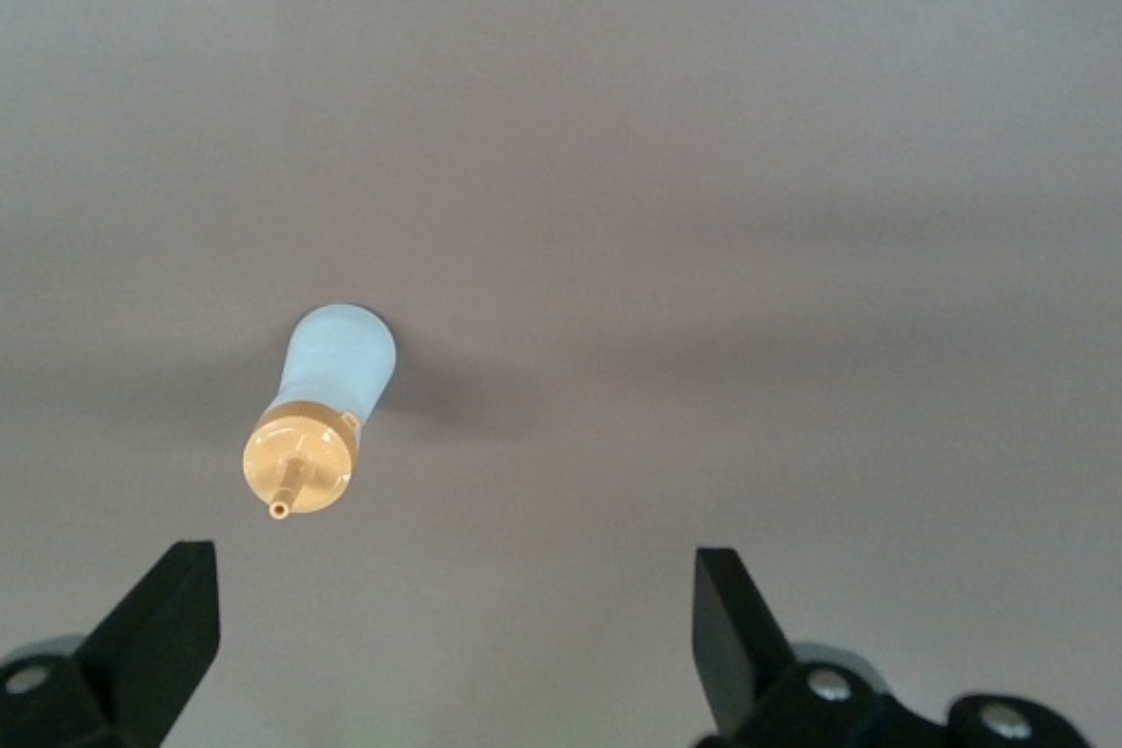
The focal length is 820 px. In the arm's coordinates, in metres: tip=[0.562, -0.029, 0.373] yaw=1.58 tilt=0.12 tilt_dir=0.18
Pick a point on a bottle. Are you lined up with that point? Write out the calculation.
Bottle: at (303, 444)
Going straight down, the gripper lands at: (480, 227)
Error right in the image ≈ -0.086 m
Error up in the image ≈ -0.074 m
Image right, in the arm's axes = (cos(yaw), sin(yaw)) = (cos(1.58), sin(1.58)) = (-0.009, 1.000)
Image up, in the arm's axes = (-sin(yaw), cos(yaw)) = (-1.000, -0.009)
Move = error right · image right + error up · image up = -0.086 · (-0.009, 1.000) + (-0.074) · (-1.000, -0.009) = (0.075, -0.085) m
New position = tip + move = (0.562, -0.029) + (0.075, -0.085) = (0.637, -0.114) m
Length of the move = √(0.075² + (-0.085)²) = 0.113 m
Lined up (within 0.02 m)? 0.113 ≥ 0.02, so no
